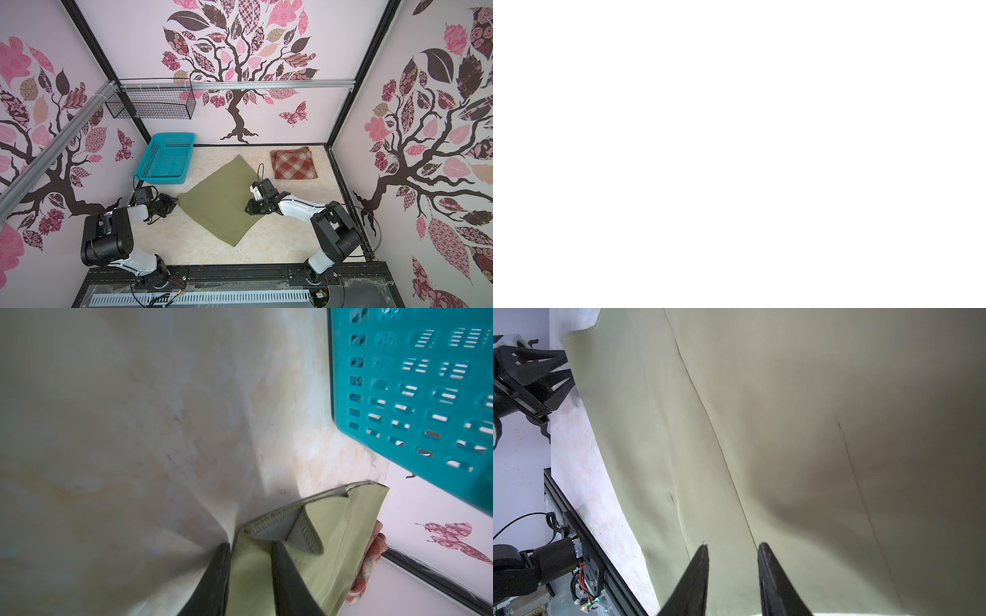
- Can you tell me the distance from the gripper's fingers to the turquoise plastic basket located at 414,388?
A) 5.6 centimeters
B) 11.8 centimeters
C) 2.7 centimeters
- B)
